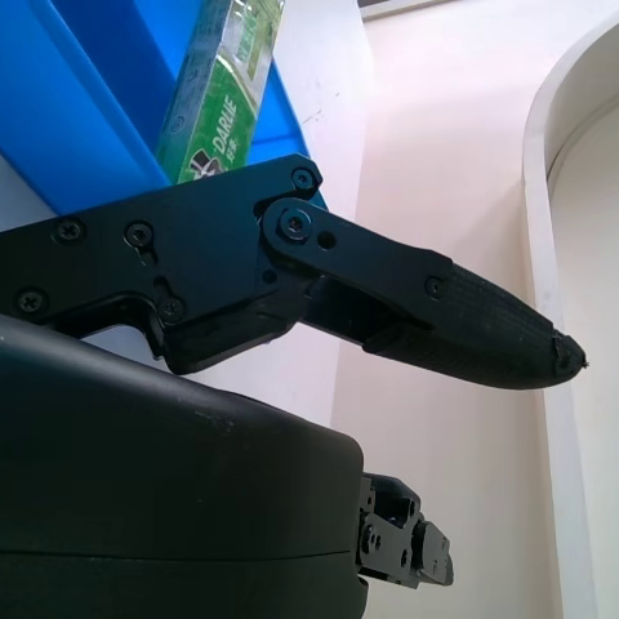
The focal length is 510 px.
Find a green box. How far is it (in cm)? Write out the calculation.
Location: (217, 110)
Edges: (178, 79), (260, 100)
Size in pixels = √((260 - 178)² + (100 - 79)²) = 85 px
True size ≈ 4.1 cm
Depth = focal length · true size / size in pixels = 510 · 4.1 / 85 = 24.6 cm
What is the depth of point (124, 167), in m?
0.204
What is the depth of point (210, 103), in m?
0.231
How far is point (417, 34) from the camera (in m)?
1.114
